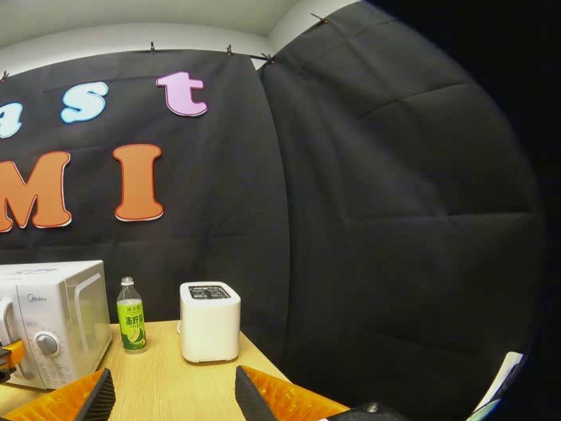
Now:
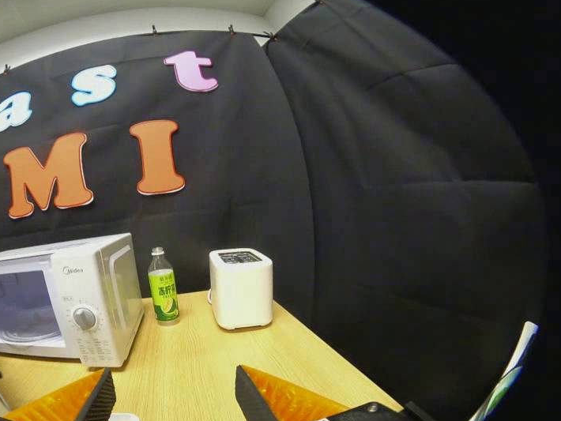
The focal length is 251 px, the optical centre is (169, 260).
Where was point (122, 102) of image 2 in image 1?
[109, 122]
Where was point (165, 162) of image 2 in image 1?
[145, 188]
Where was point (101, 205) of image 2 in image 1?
[78, 228]
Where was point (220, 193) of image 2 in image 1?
[197, 223]
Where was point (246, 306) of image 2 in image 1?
[212, 340]
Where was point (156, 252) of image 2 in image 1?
[126, 282]
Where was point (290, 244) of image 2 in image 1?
[263, 278]
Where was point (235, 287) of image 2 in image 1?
[202, 322]
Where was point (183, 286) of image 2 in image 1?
[152, 315]
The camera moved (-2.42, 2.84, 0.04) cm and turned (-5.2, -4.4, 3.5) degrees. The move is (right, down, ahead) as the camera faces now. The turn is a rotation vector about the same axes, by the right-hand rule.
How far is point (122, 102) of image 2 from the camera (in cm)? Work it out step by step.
Same point in image 1: (109, 122)
Lens distortion: too large to triangulate
Depth ≈ 73.3 cm
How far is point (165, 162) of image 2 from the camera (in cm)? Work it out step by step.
Same point in image 1: (145, 188)
Lens distortion: too large to triangulate
Depth ≈ 78.3 cm
